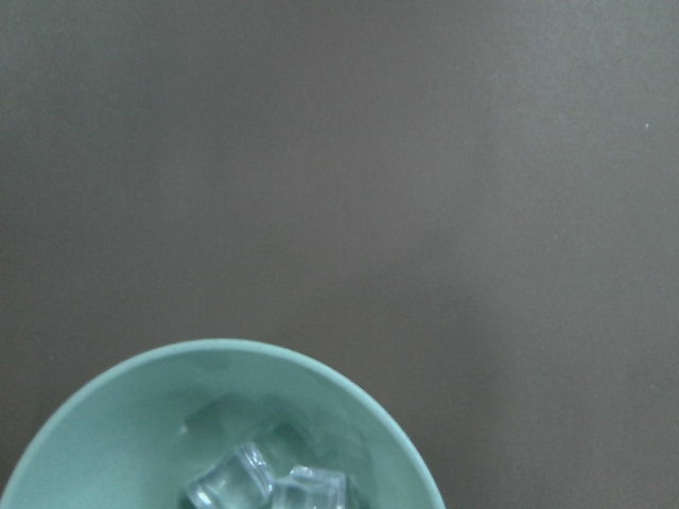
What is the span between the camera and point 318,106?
212mm

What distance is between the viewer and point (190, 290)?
20.5 centimetres

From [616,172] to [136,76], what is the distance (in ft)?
0.694

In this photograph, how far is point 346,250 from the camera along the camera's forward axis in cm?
20.1

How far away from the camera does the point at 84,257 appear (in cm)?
21.0

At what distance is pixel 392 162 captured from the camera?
206mm

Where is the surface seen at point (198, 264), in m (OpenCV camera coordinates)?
(-0.059, 0.005, 0.205)

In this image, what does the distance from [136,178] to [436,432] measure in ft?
0.536

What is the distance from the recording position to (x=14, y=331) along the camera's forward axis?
209mm

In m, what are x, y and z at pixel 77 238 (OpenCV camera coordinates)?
(-0.113, -0.006, 0.211)

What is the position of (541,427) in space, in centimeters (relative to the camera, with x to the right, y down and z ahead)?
(7.7, 6.7, 18.7)

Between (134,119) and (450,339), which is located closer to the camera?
(450,339)

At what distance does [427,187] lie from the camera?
0.665ft

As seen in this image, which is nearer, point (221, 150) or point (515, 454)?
point (515, 454)

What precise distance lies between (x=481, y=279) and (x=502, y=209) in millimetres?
30

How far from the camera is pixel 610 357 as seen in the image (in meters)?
0.189

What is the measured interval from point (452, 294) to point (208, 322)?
101 millimetres

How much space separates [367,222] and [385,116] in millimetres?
47

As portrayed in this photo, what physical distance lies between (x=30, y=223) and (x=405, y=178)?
16.4 centimetres

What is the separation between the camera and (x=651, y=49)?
209mm
